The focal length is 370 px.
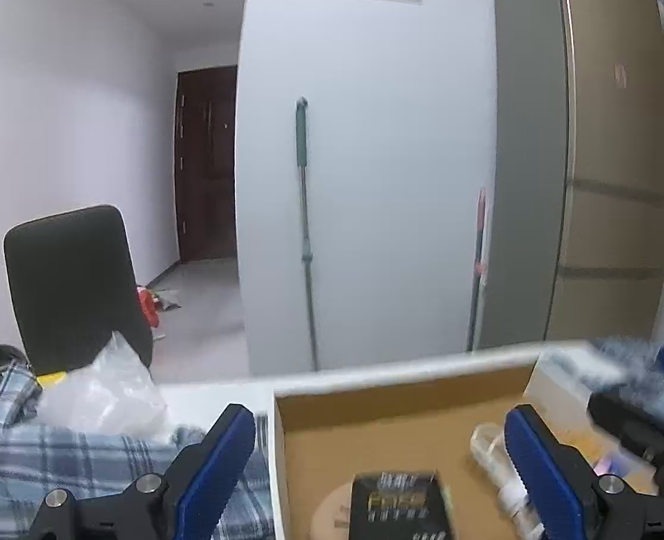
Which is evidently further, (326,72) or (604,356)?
(326,72)

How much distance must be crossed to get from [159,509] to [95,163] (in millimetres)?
2764

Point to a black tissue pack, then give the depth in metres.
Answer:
(402, 523), 0.134 metres

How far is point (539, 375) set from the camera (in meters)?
0.282

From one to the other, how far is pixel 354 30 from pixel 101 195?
209.5 cm

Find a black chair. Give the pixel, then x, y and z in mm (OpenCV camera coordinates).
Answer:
(72, 288), at (-646, 25, 735)

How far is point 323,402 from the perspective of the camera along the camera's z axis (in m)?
0.263

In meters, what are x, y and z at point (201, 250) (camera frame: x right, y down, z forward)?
(-1.458, -0.236, 3.909)

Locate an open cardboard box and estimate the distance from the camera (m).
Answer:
(399, 389), 0.272 m

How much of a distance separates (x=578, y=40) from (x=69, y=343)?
5.076ft

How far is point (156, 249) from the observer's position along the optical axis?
3.270 m

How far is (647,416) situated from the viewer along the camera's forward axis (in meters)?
0.091

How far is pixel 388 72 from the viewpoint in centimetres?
116.1

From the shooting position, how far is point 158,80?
2.995 m

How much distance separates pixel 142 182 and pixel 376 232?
8.483ft

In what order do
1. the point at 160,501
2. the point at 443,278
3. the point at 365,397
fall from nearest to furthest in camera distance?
the point at 160,501 → the point at 365,397 → the point at 443,278

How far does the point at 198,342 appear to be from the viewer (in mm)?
2136

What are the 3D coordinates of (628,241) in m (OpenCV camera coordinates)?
(0.884, -0.114, 0.836)

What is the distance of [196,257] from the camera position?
3.932 metres

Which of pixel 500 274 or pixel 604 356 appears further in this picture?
pixel 500 274

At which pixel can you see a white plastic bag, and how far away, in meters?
[101, 401], 0.234 meters
